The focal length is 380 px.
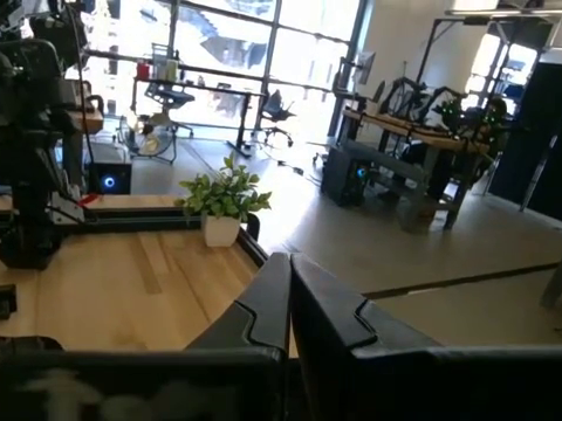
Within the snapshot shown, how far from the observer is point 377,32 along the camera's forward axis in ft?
15.483

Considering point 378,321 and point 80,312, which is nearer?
point 378,321

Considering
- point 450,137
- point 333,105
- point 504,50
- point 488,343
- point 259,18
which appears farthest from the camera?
point 333,105

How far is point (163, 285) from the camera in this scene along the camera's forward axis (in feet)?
1.920

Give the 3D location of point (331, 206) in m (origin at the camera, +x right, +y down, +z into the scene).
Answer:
(0.485, -0.041, 3.713)

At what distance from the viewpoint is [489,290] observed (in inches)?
108.34

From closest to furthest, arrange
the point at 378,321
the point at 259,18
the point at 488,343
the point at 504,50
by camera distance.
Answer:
the point at 378,321
the point at 488,343
the point at 504,50
the point at 259,18

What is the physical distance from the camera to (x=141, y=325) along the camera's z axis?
0.493 metres

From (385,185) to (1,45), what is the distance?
357.3 centimetres

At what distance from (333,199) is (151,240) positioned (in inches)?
129.34

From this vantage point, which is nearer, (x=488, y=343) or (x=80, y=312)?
(x=80, y=312)

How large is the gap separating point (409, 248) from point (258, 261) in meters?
2.681

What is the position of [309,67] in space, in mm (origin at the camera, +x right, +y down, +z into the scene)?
(381, -1937, 5144)

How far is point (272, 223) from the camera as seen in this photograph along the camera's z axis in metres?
3.057

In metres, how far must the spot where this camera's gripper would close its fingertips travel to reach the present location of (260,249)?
0.629

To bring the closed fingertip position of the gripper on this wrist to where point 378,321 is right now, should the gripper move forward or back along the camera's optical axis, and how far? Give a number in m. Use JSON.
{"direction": "back", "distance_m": 0.042}

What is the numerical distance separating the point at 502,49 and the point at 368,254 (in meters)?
2.996

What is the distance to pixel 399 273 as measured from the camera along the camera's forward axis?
2.724m

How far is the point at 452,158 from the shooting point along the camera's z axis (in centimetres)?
341.4

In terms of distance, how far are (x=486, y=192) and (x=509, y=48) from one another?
175.2 centimetres

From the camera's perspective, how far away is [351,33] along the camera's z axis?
16.920 ft

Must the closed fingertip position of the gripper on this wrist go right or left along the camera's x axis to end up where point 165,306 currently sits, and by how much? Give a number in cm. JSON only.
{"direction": "left", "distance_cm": 17.1}

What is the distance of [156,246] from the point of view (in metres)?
0.692

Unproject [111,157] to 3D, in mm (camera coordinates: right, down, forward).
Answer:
(-1045, -329, 2290)

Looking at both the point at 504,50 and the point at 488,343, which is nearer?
the point at 488,343

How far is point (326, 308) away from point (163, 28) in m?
4.888

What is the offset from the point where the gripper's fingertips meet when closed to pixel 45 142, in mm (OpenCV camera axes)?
(-311, -107, 366)
